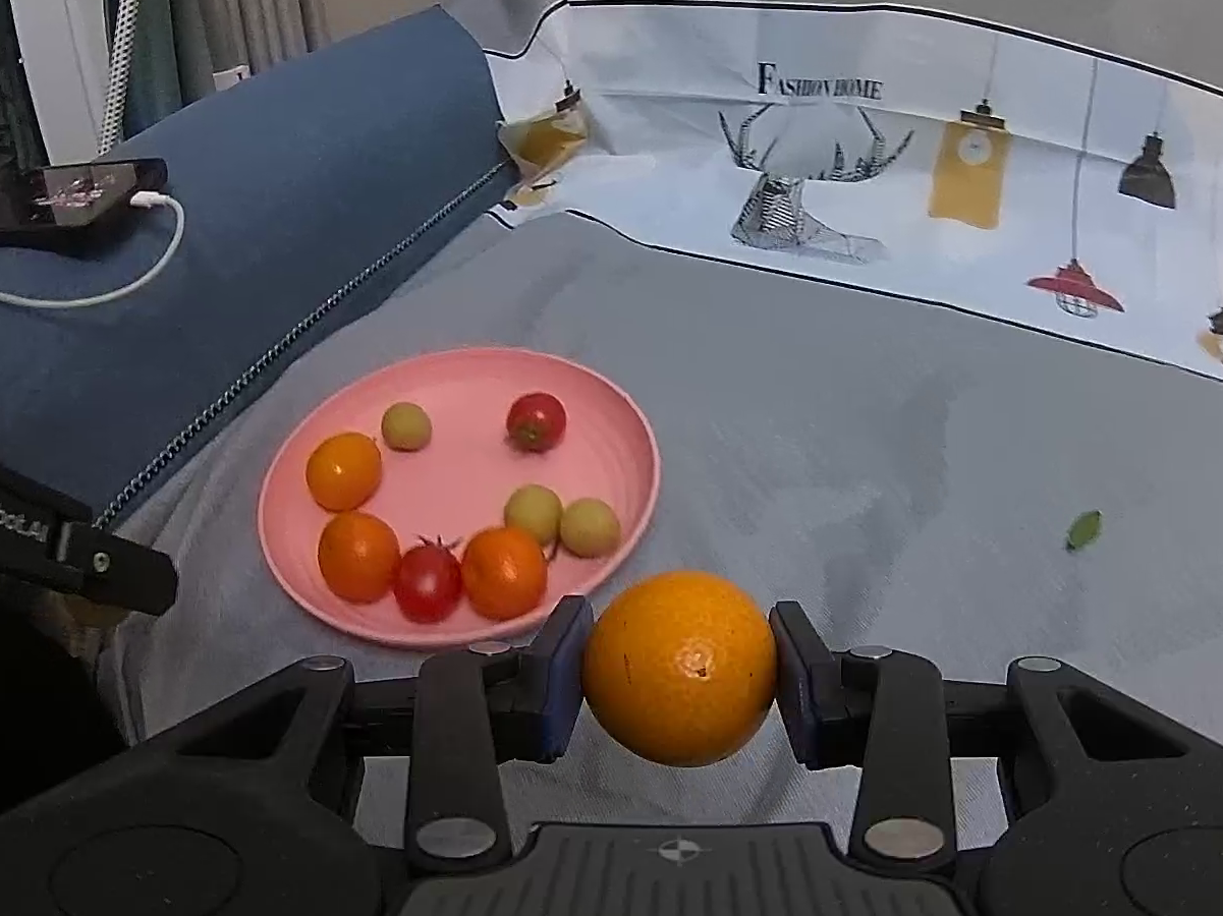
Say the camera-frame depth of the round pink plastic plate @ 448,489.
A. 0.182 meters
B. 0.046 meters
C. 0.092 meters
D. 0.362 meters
D
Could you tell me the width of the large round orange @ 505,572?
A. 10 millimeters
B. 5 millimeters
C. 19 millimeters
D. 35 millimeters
D
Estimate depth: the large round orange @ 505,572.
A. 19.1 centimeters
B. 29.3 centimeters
B
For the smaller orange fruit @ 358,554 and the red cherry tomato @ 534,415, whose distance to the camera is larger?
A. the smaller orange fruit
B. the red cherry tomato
B
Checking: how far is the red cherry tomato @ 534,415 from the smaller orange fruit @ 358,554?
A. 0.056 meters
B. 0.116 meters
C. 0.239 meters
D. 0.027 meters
B
